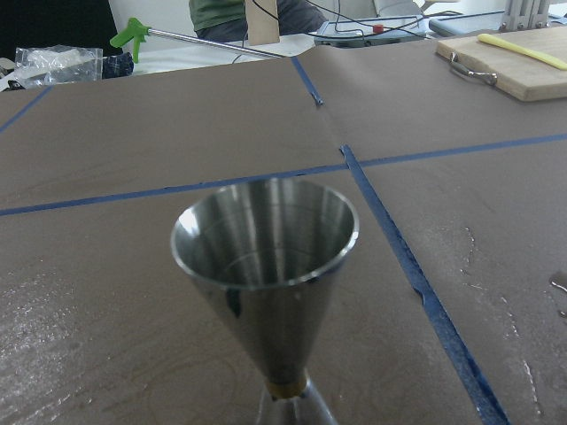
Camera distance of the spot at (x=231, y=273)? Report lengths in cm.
Roughly 12.3 centimeters from the viewpoint.

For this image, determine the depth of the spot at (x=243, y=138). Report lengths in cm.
Its depth is about 43.5 centimeters.

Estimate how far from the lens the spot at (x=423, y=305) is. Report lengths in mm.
Looks like 228 millimeters.

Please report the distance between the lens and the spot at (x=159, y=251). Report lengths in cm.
I'd estimate 29.0 centimeters.

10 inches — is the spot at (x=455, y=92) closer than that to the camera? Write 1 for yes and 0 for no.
0

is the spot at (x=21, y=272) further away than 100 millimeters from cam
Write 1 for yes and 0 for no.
1

